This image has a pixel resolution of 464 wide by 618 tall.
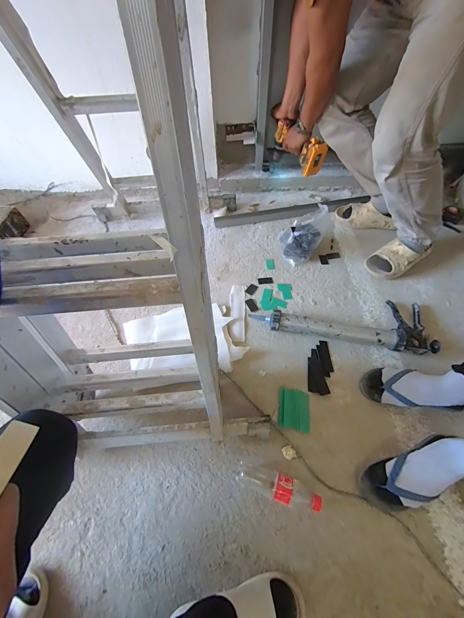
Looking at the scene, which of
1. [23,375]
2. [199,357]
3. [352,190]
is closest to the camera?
[199,357]

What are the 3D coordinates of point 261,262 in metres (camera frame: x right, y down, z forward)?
(0.112, -0.178, 1.003)

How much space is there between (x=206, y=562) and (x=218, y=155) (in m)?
1.41

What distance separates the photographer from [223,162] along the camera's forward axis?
1.23 meters

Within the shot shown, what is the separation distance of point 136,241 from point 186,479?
571mm

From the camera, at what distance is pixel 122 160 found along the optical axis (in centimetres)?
113.6

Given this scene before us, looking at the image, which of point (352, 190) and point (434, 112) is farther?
point (352, 190)

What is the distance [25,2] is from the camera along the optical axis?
1.881 ft

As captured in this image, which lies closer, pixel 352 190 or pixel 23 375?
pixel 23 375

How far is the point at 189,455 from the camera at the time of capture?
66.2 cm

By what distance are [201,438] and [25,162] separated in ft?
4.73

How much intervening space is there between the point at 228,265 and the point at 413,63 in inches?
27.80

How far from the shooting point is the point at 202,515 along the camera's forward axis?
600 millimetres

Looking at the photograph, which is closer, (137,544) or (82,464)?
(137,544)

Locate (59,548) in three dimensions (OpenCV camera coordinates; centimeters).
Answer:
(-37.8, 52.6, 57.3)

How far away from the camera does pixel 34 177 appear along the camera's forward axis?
4.242ft

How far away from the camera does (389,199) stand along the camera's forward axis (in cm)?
77.9

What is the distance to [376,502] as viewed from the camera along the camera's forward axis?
0.60m

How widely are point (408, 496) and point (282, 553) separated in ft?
0.99

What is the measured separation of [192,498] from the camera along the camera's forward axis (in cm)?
61.8

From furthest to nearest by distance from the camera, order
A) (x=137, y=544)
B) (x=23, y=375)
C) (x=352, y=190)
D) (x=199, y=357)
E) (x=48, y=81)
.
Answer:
(x=352, y=190), (x=48, y=81), (x=137, y=544), (x=23, y=375), (x=199, y=357)

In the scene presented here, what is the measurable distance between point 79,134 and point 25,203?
79.6 cm

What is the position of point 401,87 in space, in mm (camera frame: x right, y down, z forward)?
(390, -510, 600)
